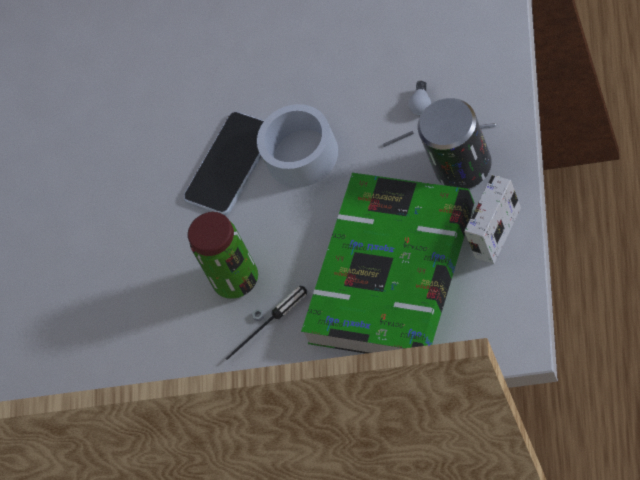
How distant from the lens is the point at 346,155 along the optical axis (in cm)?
383.4

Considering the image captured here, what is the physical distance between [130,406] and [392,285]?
648 millimetres

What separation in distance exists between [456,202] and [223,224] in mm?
293

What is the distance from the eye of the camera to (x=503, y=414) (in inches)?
124.01

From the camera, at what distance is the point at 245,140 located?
12.702ft

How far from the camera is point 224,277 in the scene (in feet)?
12.19

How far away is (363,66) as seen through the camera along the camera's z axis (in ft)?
12.77

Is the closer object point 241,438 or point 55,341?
point 241,438

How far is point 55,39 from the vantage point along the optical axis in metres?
4.03

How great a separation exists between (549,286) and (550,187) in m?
1.04

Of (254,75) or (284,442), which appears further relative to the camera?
(254,75)

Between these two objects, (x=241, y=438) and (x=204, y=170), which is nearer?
(x=241, y=438)

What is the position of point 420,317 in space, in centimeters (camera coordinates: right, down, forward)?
(12.3, 9.4, 365.3)

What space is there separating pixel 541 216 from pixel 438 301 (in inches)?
6.87

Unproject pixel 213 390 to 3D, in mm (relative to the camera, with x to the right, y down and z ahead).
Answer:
(-110, 155, 3088)

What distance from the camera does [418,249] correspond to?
3.70 meters

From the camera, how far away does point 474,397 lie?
10.216ft
